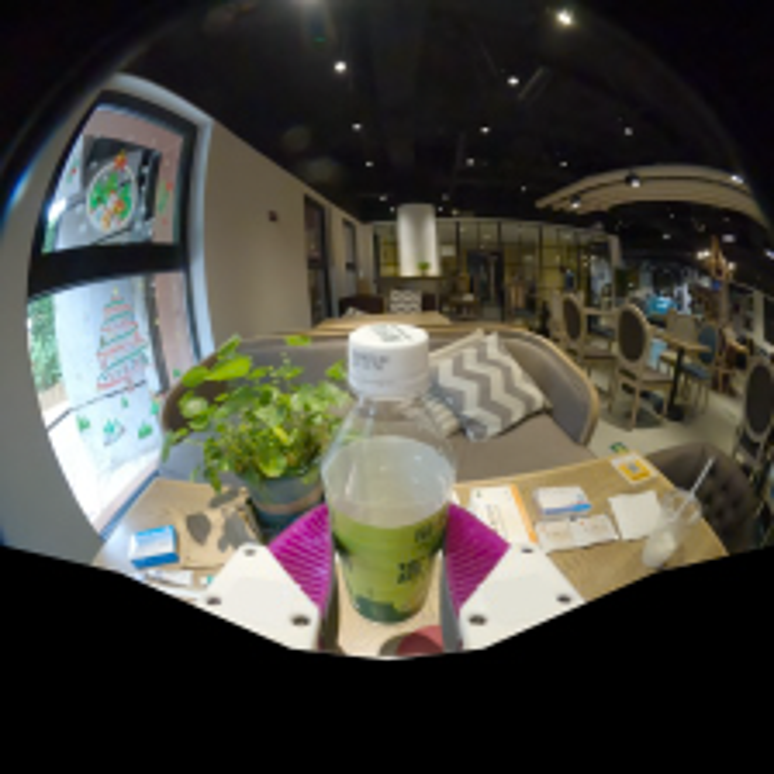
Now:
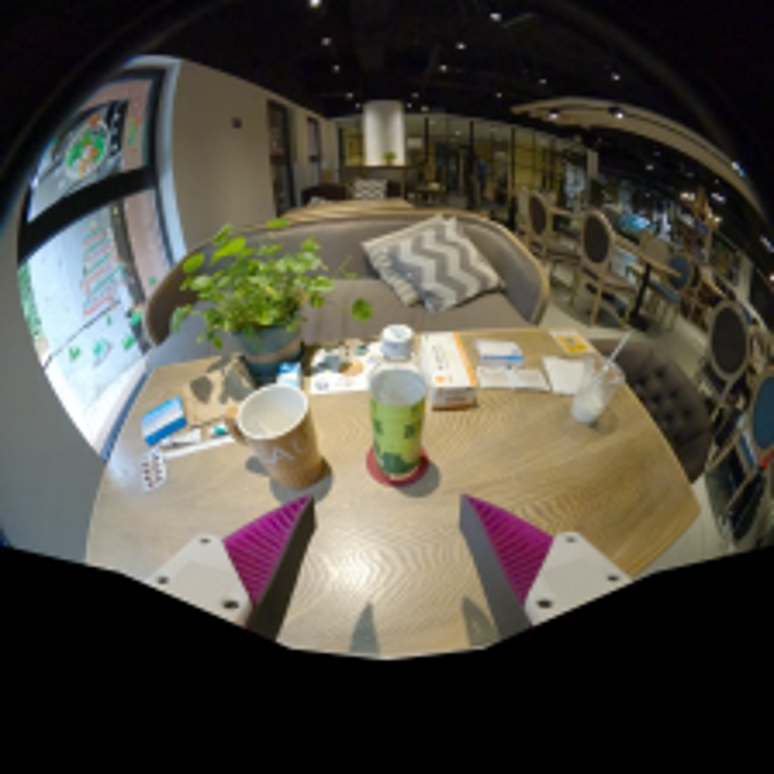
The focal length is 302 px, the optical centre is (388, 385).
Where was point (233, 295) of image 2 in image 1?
[237, 428]
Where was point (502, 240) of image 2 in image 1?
[547, 354]
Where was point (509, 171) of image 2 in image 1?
[537, 274]
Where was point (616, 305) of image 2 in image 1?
[653, 401]
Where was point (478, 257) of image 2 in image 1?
[523, 376]
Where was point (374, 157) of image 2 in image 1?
[409, 266]
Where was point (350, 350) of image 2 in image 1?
hidden
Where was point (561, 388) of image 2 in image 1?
[631, 533]
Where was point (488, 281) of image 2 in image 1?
[534, 402]
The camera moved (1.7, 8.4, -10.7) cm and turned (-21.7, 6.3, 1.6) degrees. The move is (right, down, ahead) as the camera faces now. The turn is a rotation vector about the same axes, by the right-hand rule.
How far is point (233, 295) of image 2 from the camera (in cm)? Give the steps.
Same point in image 1: (237, 428)
Lens distortion: too large to triangulate
Estimated depth ≈ 44.7 cm
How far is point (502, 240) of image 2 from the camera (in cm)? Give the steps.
Same point in image 1: (547, 354)
Lens distortion: too large to triangulate
Estimated depth ≈ 125.3 cm
